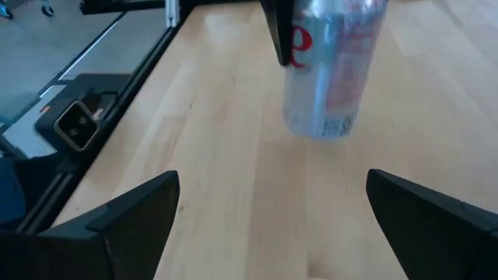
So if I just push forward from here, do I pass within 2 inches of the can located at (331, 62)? no
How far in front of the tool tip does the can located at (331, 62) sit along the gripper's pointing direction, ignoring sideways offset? approximately 91 millimeters
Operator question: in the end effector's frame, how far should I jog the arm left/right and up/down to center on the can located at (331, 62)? right: 47 millimeters / up: 45 millimeters
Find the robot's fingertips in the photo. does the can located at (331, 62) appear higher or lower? higher
